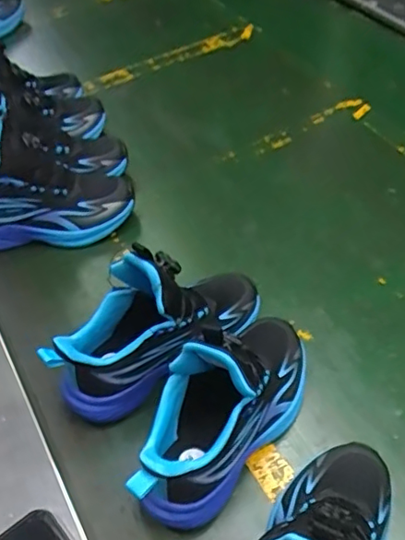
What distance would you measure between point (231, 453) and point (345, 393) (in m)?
0.162

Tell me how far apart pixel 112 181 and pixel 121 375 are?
0.301m

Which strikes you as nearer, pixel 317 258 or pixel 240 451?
pixel 240 451

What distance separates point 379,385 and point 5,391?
1.243 ft

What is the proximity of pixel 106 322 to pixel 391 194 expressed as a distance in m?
0.433

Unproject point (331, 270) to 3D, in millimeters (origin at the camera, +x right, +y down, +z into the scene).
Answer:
(153, 3, 693)

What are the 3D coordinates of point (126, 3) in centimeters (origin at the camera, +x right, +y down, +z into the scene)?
(-15.8, -54.4, 122.6)

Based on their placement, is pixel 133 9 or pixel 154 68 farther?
pixel 133 9

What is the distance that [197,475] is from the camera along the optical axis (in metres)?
0.442

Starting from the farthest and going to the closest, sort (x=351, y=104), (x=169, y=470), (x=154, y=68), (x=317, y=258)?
(x=154, y=68)
(x=351, y=104)
(x=317, y=258)
(x=169, y=470)

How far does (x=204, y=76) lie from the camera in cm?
103.4

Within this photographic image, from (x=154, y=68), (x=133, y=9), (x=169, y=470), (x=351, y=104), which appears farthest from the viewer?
(x=133, y=9)

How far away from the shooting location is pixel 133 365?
52.2 cm

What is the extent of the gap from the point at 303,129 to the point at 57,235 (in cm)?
40.5

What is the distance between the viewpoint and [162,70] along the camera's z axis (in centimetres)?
105.0

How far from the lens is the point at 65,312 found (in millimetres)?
695

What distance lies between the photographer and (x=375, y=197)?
30.50 inches

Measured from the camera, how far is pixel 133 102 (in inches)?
39.46

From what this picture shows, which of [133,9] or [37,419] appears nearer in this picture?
[37,419]

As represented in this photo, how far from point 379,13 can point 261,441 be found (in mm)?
898

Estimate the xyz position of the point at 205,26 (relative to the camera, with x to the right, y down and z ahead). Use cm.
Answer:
(0.3, -47.9, 118.7)

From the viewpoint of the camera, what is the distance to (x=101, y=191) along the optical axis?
0.724m

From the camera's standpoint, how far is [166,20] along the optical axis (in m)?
1.171
